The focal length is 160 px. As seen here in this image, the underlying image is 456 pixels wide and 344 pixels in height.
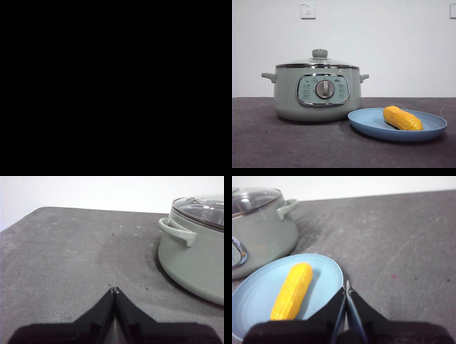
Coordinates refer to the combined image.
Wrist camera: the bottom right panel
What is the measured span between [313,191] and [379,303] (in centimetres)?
69.1

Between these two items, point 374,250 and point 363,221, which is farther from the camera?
point 363,221

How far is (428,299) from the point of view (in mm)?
248

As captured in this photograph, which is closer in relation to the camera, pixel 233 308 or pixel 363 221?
pixel 233 308

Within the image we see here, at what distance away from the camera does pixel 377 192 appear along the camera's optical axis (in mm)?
713

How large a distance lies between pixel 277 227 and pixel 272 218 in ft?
0.070

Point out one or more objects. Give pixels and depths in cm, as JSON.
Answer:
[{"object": "corn", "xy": [292, 289], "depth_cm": 25.3}, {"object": "steamer", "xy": [263, 239], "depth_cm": 32.2}]

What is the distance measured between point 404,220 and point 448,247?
170 mm

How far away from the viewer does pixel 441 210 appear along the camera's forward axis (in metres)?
0.497

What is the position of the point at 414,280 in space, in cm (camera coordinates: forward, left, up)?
(28.3, -12.1, -3.8)

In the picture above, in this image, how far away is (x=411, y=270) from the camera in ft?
0.999

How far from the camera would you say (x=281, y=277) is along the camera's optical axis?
334 millimetres

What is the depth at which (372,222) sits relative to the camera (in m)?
0.499

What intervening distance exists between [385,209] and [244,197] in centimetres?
44.3

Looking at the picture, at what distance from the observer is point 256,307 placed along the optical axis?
27.7 cm

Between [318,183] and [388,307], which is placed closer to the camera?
[388,307]

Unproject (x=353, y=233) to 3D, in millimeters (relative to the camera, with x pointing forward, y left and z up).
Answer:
(461, -19, 78)

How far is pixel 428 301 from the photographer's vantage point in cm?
24.6
